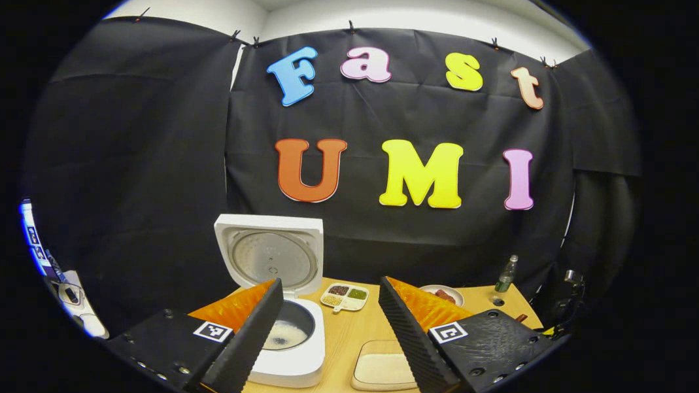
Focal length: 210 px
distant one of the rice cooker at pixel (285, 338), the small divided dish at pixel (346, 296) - the small divided dish
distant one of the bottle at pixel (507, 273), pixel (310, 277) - the bottle at pixel (507, 273)
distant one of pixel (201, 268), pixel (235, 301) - pixel (201, 268)
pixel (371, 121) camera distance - 79 centimeters
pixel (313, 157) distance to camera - 84 centimeters
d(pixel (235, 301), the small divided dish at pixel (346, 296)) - 63 centimeters
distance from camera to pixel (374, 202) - 83 centimeters
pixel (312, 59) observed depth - 76 centimeters
